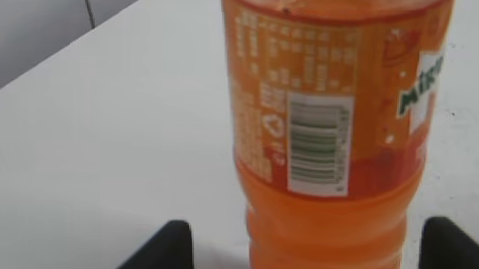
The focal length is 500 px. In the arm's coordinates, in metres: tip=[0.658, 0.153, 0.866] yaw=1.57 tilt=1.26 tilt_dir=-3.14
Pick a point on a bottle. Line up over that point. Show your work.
Bottle: at (306, 143)
Going straight down, the gripper lands: below the image
Error right in the image ≈ 0.000 m
Error up in the image ≈ 0.015 m
Image right, in the arm's axes = (cos(yaw), sin(yaw)) = (cos(1.57), sin(1.57)) = (0.001, 1.000)
Image up, in the arm's axes = (-sin(yaw), cos(yaw)) = (-1.000, 0.001)
Move = error right · image right + error up · image up = 0.000 · (0.001, 1.000) + 0.015 · (-1.000, 0.001) = (-0.015, 0.000) m
Target = tip + move = (0.658, 0.153) + (-0.015, 0.000) = (0.643, 0.153) m
Length of the move = √((-0.015)² + 0.000²) = 0.015 m
Lined up already (within 0.02 m)? 0.015 < 0.02, so yes
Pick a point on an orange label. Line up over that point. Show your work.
Orange label: at (332, 97)
Going straight down, the gripper lands: below the image
Error right in the image ≈ 0.006 m
Error up in the image ≈ 0.015 m
Image right, in the arm's axes = (cos(yaw), sin(yaw)) = (cos(1.57), sin(1.57)) = (0.001, 1.000)
Image up, in the arm's axes = (-sin(yaw), cos(yaw)) = (-1.000, 0.001)
Move = error right · image right + error up · image up = 0.006 · (0.001, 1.000) + 0.015 · (-1.000, 0.001) = (-0.015, 0.006) m
Target = tip + move = (0.658, 0.153) + (-0.015, 0.006) = (0.643, 0.159) m
Length of the move = √((-0.015)² + 0.006²) = 0.016 m
Lined up already (within 0.02 m)? 0.016 < 0.02, so yes
